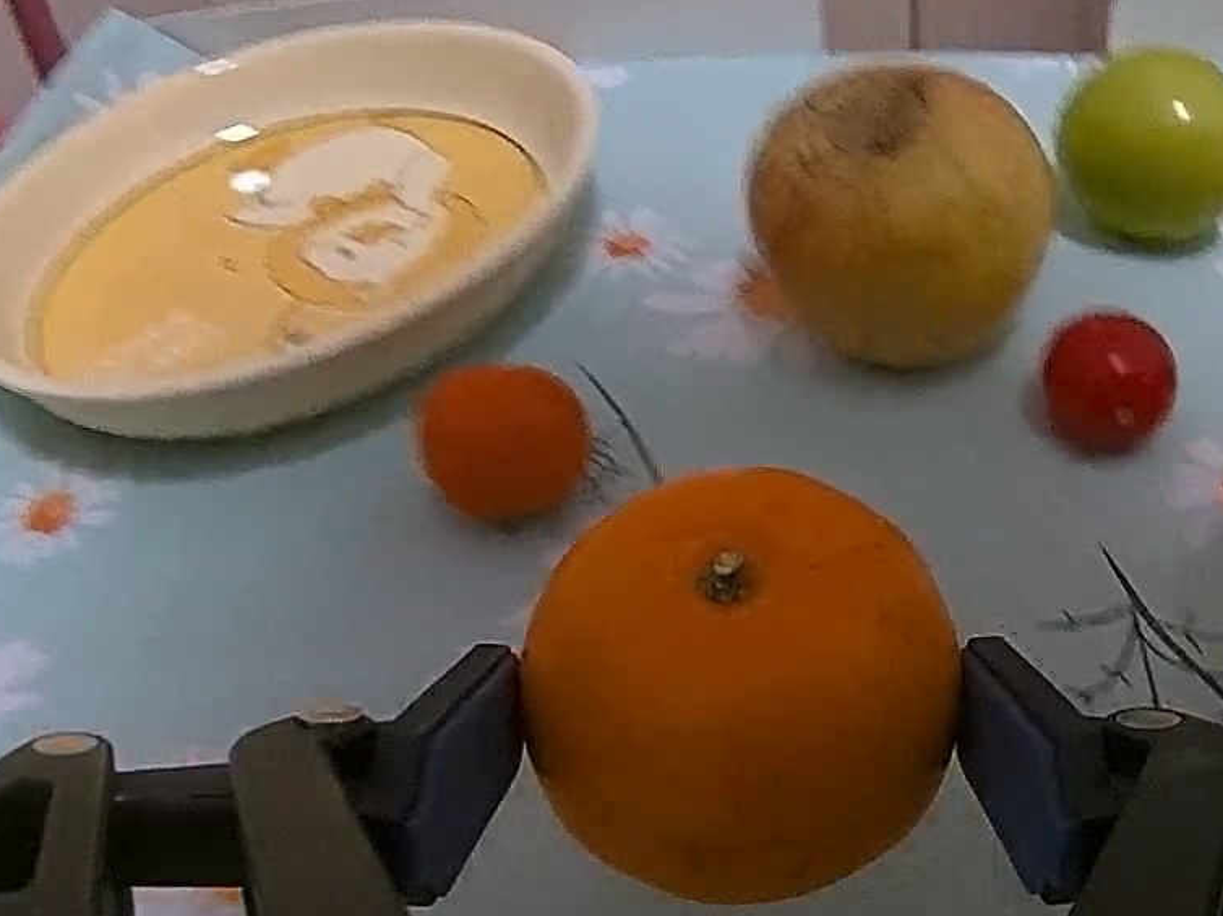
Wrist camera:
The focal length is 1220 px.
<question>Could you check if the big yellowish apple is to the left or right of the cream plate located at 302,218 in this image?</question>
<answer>Right</answer>
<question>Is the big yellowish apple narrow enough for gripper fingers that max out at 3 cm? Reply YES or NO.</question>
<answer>NO</answer>
